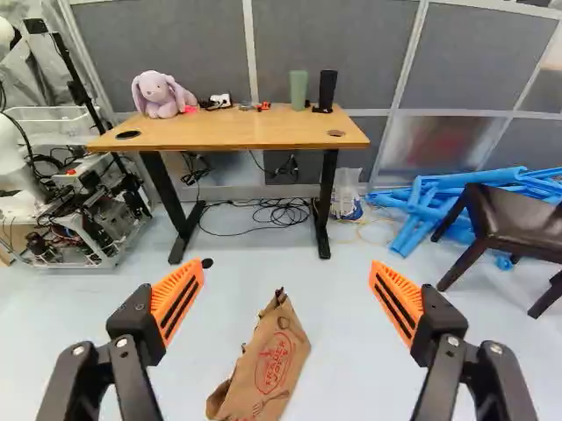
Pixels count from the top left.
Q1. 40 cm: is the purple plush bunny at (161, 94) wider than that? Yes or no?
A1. no

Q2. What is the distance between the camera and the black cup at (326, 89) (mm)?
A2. 1107 mm

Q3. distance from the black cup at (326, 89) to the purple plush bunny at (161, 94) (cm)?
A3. 79.9 cm

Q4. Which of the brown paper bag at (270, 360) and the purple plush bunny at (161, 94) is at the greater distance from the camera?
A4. the purple plush bunny

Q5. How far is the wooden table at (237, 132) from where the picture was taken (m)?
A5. 0.868 m

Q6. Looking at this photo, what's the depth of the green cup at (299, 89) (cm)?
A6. 106.8 cm

